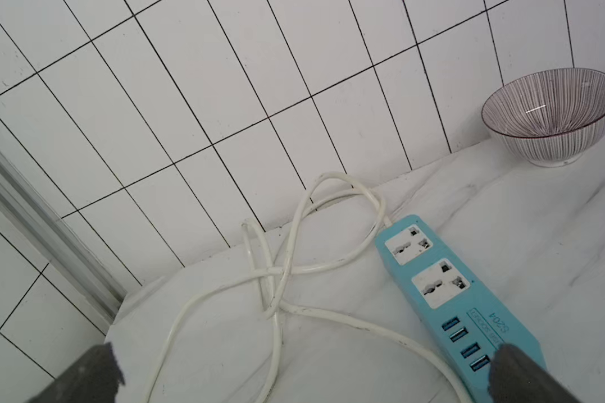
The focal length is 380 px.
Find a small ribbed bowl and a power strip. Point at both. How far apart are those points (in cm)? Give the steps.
Small ribbed bowl: at (550, 114), depth ≈ 38.5 cm
Power strip: at (464, 315), depth ≈ 25.5 cm
Offset in the image plane ≈ 20.1 cm
Depth offset = 38.5 - 25.5 = 13.0 cm
Straight-line distance = √(offset in the image plane² + depth offset²) = √(20.1² + 13.0²) = 23.9 cm
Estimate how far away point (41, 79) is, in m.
0.424
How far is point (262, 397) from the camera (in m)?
0.300
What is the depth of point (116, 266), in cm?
53.9
